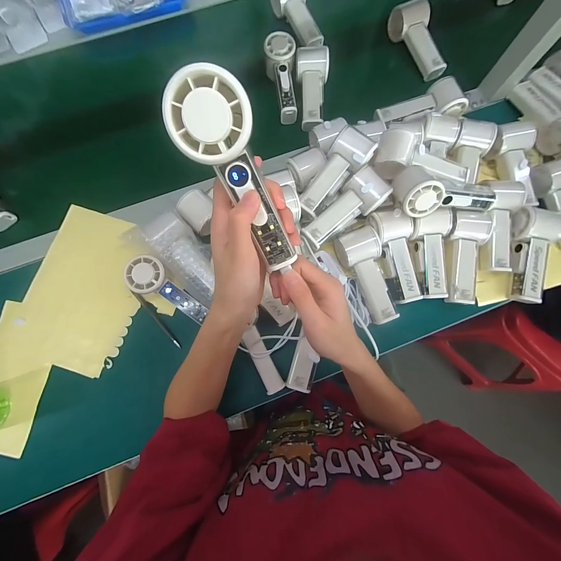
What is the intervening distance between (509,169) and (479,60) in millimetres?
418

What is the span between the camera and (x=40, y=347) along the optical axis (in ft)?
1.447

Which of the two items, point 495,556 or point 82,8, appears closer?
point 495,556

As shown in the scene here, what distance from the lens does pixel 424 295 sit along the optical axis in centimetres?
44.1

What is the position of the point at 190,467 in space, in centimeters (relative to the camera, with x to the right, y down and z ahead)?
(-8.9, 18.4, 27.4)

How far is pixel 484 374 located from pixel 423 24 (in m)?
1.117

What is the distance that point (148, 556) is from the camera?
0.632 ft

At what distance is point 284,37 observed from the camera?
512 mm

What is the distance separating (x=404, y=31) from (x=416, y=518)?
0.770m

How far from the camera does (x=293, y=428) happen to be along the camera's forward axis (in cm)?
35.2

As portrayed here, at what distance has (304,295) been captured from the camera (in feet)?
0.811

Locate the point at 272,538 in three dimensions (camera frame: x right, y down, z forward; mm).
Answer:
(-6, 191, 206)

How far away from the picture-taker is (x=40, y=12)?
58.2 cm

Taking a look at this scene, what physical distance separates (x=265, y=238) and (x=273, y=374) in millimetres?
238

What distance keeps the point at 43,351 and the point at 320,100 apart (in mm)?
640

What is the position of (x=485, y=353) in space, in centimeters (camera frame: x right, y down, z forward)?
(74.5, 26.5, 101.2)

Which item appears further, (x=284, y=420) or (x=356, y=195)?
(x=356, y=195)

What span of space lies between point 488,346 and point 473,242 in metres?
0.741

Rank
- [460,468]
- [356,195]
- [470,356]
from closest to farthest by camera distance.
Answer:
[460,468] → [356,195] → [470,356]

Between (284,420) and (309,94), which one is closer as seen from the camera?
(284,420)

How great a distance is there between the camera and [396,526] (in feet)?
0.716

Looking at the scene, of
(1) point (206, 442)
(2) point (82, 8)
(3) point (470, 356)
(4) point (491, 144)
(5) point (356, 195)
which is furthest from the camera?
(3) point (470, 356)

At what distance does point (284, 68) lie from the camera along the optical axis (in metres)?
0.513
